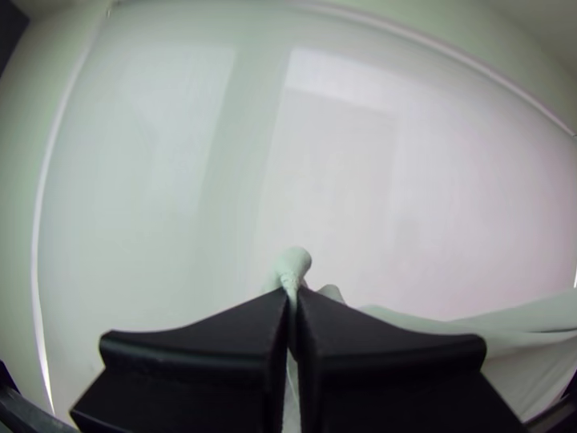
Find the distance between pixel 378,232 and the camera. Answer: 0.588 m.
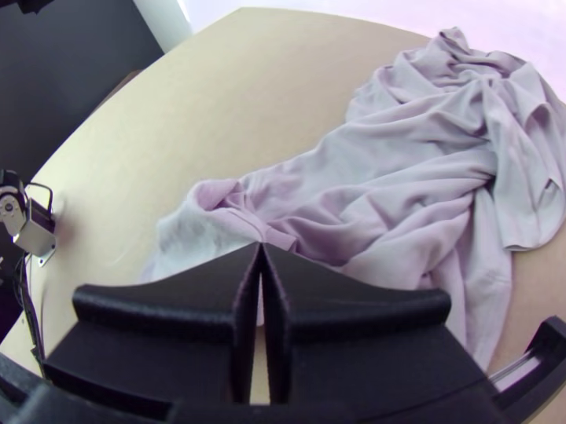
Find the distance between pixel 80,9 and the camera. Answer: 0.787 m.
